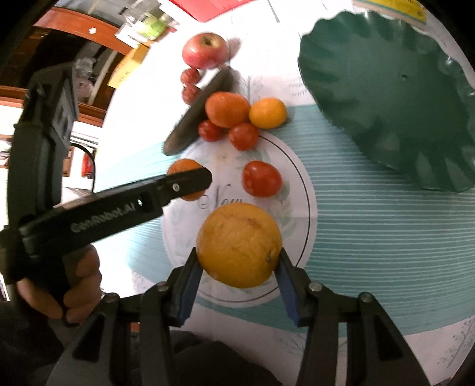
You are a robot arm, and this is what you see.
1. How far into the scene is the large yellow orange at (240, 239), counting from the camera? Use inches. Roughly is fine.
That's 3 in.
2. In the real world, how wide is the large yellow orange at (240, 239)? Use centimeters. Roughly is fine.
The large yellow orange at (240, 239): about 5 cm.
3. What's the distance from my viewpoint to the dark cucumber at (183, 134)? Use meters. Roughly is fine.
I'd estimate 0.20 m.
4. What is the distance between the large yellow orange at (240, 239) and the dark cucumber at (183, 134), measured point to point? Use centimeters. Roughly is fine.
They're about 17 cm apart.
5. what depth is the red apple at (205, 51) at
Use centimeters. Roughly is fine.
I'd estimate 18 cm.
